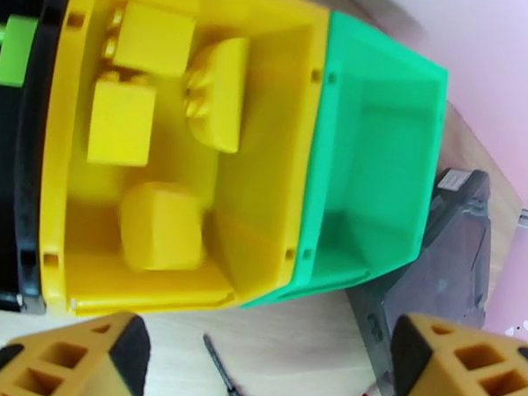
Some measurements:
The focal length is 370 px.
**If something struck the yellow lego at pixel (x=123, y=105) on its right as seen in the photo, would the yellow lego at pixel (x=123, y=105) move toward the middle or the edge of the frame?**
The edge.

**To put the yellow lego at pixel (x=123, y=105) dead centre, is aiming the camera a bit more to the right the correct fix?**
No.

